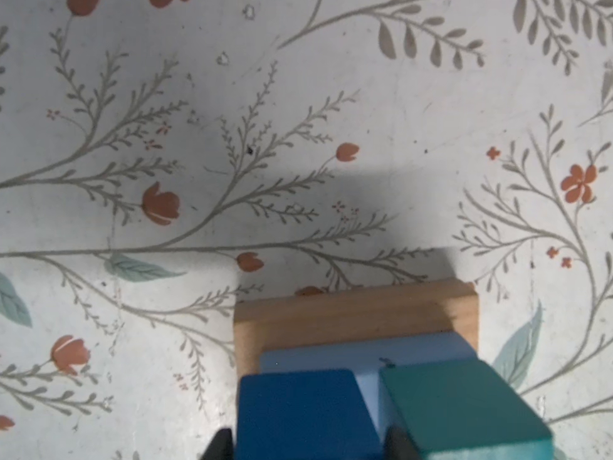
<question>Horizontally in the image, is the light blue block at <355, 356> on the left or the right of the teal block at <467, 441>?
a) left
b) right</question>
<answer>a</answer>
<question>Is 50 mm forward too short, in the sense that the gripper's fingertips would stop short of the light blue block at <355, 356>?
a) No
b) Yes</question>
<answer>a</answer>
